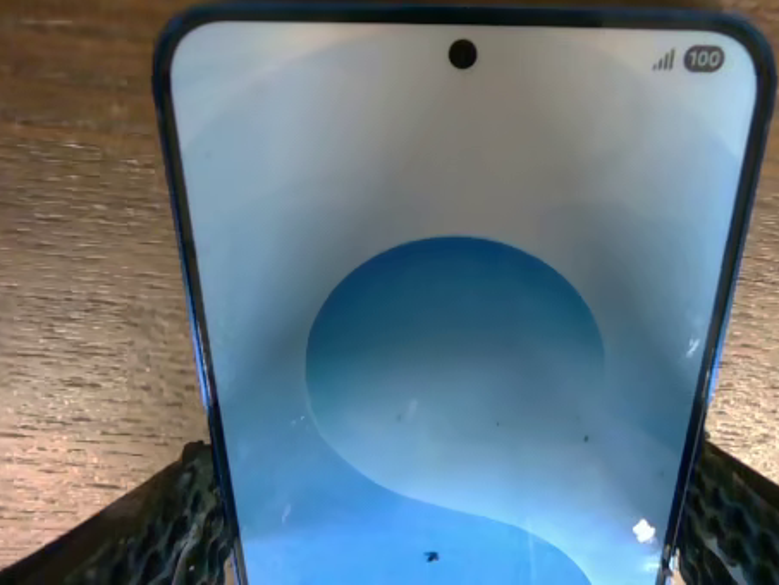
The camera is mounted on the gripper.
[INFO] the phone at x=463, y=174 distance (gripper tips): 54 mm
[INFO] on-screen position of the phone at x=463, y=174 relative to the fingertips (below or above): above
